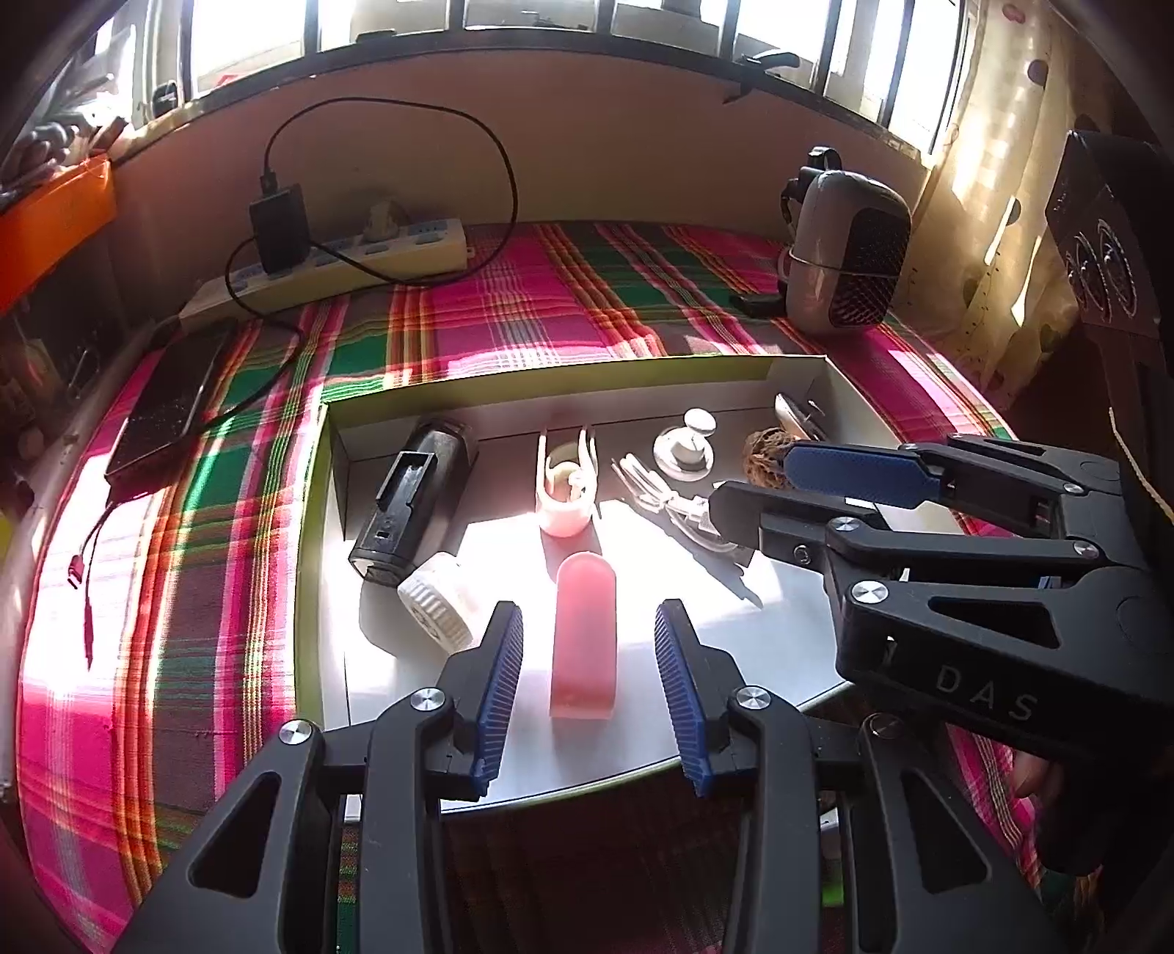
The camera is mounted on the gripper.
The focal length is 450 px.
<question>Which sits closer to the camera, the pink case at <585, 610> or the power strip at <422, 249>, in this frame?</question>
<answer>The pink case</answer>
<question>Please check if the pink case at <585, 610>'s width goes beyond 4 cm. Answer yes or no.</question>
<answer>No</answer>
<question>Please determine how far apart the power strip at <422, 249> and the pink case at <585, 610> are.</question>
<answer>Approx. 302 mm</answer>
